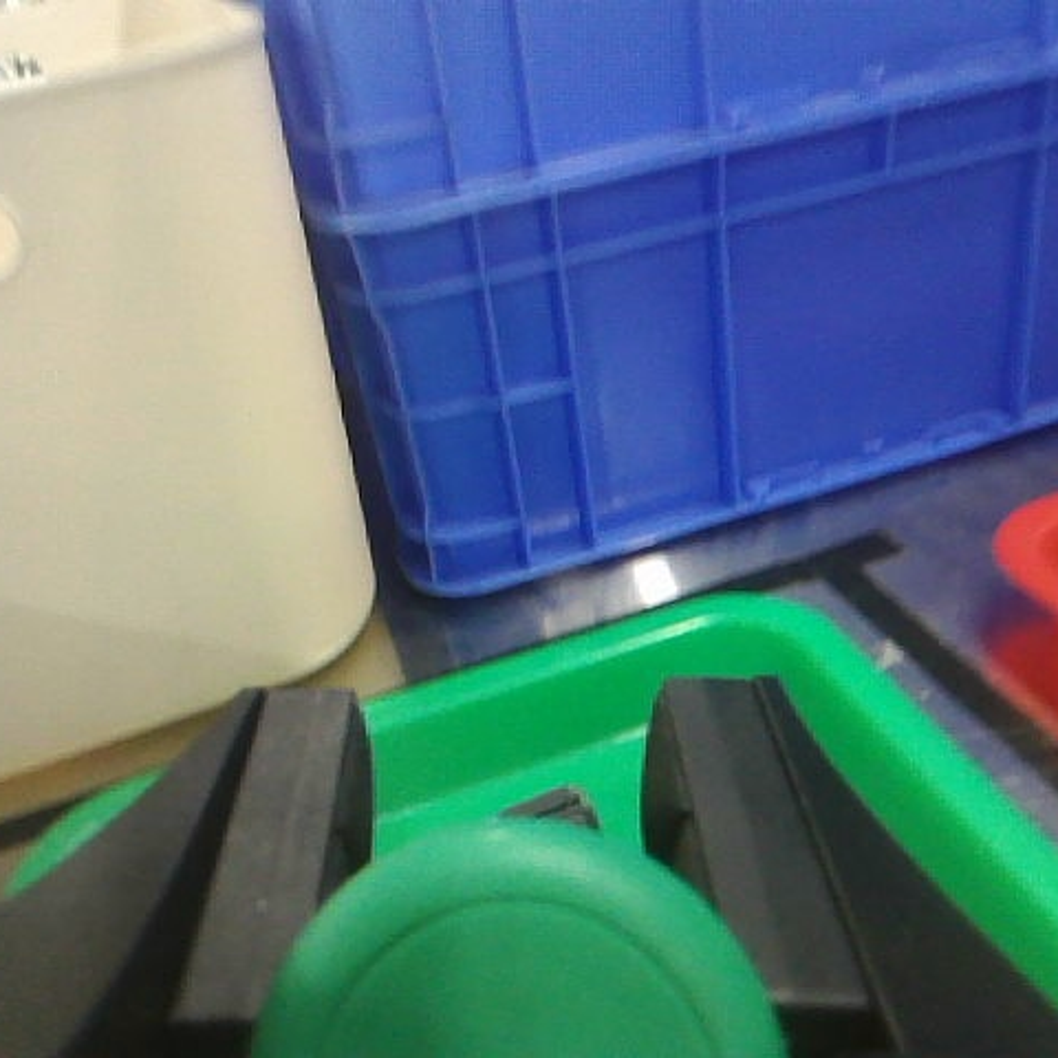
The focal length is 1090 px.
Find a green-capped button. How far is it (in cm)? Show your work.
Pixel: (514, 955)
Edges: (303, 936), (732, 936)
Size in pixels = 732 - 303 = 429 px
Physical size ≈ 3.0 cm
Depth = focal length × physical size / size in pixels = 1090 × 3.0 / 429 = 7.6 cm
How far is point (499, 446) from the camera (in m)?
0.42
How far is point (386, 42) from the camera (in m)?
0.34
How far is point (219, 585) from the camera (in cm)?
38.0
